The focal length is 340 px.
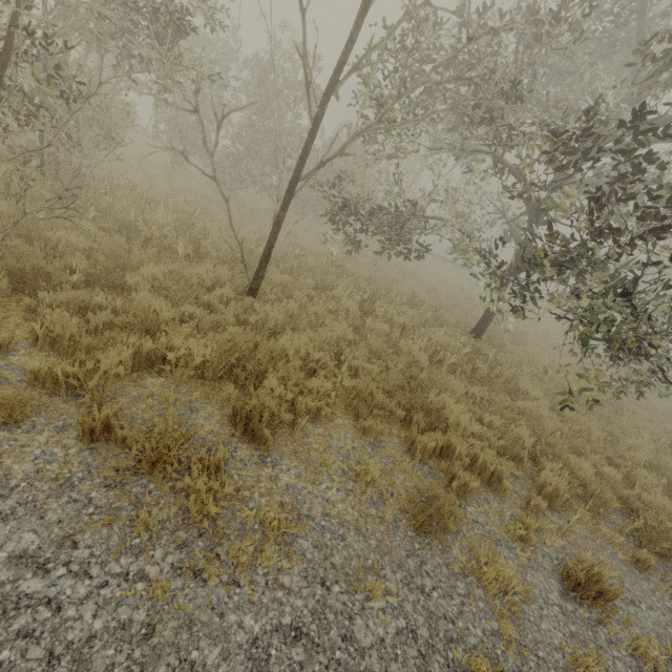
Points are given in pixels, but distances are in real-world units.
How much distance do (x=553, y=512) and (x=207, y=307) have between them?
6.59 metres

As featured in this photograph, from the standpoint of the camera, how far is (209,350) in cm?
422

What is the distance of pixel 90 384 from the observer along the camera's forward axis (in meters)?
3.07

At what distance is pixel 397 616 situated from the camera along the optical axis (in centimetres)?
282

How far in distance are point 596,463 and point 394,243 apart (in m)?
6.55

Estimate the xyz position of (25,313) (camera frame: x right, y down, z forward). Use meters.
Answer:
(-4.13, -0.30, 4.48)

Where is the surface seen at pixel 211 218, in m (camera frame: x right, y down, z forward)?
(-3.78, -3.56, 10.20)

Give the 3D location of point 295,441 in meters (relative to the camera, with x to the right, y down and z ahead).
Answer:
(-0.50, 1.30, 4.13)

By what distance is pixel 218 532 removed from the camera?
276 cm

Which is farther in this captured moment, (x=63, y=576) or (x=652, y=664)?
(x=652, y=664)

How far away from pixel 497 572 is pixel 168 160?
819 inches

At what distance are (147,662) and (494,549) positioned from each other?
3.38 m

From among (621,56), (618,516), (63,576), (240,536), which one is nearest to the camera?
(63,576)

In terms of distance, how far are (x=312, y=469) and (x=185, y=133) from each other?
17.5 m

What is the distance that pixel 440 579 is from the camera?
3.28 m

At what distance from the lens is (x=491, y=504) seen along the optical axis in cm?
454

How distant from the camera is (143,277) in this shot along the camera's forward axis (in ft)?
19.8

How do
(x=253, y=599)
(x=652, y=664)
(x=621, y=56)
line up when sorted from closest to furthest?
(x=253, y=599) → (x=652, y=664) → (x=621, y=56)

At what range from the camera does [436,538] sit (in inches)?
145

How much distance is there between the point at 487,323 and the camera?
34.9ft

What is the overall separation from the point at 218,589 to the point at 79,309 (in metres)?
4.38

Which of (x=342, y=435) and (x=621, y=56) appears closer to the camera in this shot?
(x=342, y=435)

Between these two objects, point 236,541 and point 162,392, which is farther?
point 162,392
